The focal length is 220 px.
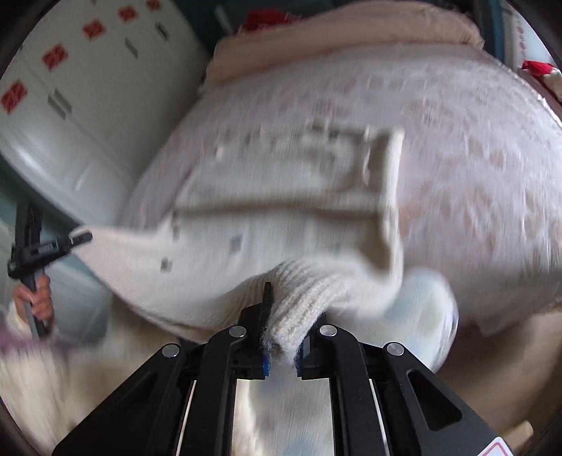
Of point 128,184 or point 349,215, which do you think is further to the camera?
point 128,184

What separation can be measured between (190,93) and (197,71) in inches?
12.42

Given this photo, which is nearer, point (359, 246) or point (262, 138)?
point (359, 246)

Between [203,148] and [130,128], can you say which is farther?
[130,128]

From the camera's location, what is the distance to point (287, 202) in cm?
26.8

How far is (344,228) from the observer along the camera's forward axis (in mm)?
218

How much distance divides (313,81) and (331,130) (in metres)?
0.367

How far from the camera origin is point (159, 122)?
1.341 metres

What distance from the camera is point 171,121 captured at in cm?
144.3

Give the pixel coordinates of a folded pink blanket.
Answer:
(333,41)

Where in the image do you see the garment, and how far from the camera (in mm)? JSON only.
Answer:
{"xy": [281, 217], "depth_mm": 268}

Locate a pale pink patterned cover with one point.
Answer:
(474, 158)

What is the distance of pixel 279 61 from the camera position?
83.9 centimetres

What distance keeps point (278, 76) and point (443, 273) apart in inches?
34.22

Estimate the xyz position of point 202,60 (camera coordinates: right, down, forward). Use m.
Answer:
(-0.820, -1.798, 1.589)

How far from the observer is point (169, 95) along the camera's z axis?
1.361 m

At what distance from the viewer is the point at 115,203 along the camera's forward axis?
3.513ft

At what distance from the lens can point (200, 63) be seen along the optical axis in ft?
5.170

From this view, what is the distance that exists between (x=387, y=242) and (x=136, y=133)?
65.36 inches

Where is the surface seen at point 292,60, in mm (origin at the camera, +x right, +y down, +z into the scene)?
(53, -850, 803)
